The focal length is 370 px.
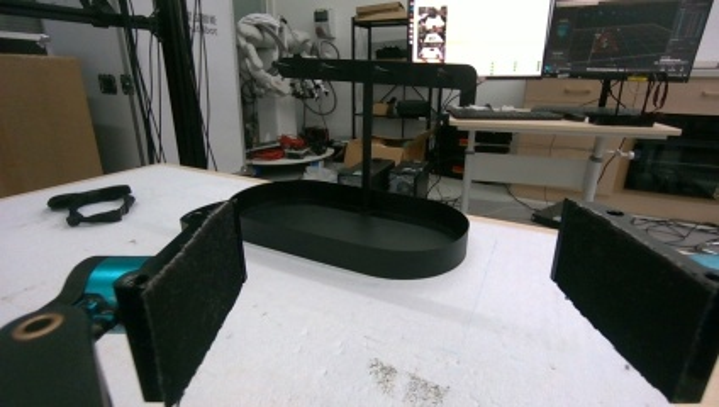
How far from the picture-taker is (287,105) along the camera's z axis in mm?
3248

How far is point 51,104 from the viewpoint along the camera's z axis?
5.698 feet

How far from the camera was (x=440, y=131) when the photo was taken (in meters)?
2.873

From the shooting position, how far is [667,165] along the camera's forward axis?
83.69 inches

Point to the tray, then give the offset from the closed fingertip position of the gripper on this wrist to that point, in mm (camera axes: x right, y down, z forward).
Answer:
(356, 229), offset (-11, 26, 336)

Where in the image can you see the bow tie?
[90,204]

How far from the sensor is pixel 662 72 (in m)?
1.450

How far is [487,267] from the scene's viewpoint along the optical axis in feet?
1.194

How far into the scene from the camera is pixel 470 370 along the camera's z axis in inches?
9.32

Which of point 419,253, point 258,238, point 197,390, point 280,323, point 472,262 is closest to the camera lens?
point 197,390

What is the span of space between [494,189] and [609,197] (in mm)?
718

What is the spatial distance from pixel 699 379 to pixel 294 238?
335 millimetres

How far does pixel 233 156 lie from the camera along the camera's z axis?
2.589 meters

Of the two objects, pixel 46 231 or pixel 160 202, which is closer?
pixel 46 231

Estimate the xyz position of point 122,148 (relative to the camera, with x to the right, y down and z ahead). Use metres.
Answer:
(-1.405, -0.325, 2.180)

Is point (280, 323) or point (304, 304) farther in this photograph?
point (304, 304)

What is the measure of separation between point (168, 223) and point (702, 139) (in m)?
2.682

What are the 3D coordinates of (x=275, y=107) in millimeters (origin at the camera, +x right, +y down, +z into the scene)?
(-708, -808, 3125)

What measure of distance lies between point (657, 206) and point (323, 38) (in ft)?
9.498
